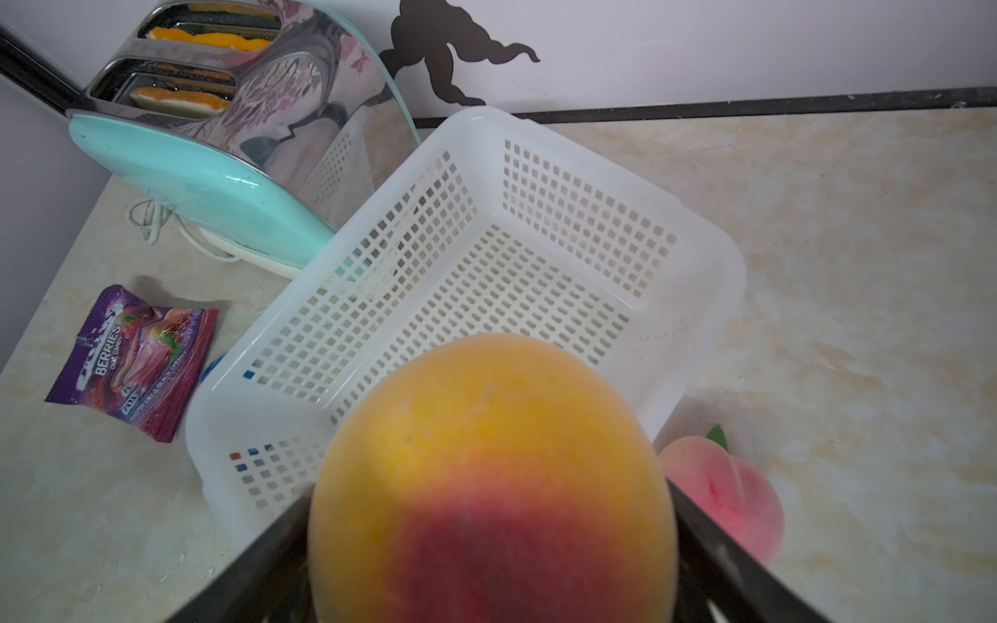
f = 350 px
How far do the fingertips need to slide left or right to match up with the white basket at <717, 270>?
15.2 centimetres right.
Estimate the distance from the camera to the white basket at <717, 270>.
23.3 centimetres.
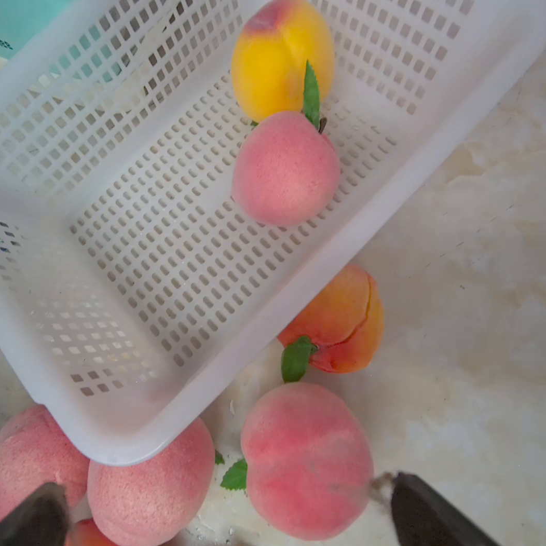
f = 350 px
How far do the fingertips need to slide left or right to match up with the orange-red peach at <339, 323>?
6.6 centimetres right.
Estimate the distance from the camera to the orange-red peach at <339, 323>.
21.2 centimetres.
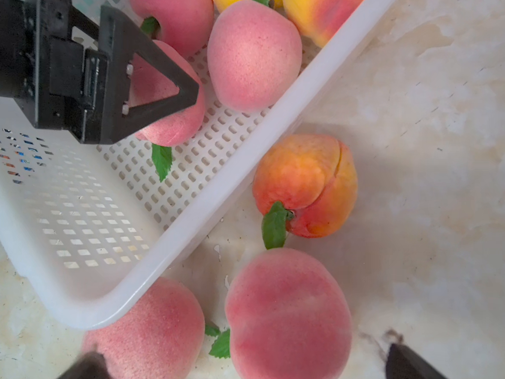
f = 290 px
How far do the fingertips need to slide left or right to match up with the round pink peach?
2.2 centimetres right.
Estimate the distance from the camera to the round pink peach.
15.5 centimetres.
